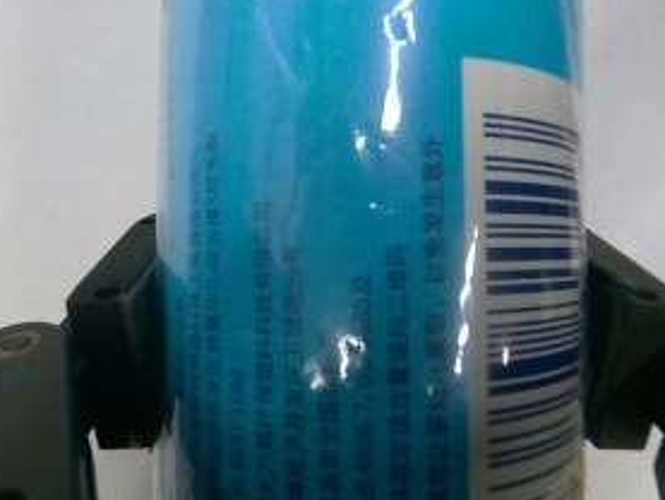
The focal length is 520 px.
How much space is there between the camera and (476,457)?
6.2 centimetres

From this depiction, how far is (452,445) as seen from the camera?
0.061 m

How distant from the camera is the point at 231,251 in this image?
6.6cm

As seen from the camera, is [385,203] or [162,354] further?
[162,354]

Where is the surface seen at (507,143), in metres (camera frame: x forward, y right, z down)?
(0.065, 0.022, -0.013)

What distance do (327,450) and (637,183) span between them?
118mm

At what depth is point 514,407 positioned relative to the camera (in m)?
0.065

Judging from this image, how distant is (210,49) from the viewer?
69 mm

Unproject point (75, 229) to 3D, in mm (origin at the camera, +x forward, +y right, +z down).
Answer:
(120, -60, -5)

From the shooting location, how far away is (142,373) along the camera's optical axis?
7.8cm

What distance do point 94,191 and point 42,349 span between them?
5.8 cm

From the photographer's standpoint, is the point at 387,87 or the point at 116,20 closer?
the point at 387,87

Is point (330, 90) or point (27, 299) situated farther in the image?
point (27, 299)

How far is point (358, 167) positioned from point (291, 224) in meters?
0.010

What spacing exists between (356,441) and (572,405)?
0.111ft

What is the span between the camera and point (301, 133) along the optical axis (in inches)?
2.46

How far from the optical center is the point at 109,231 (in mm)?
121

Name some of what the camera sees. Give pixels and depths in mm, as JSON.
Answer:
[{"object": "blue can", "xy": [368, 210], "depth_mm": 61}]
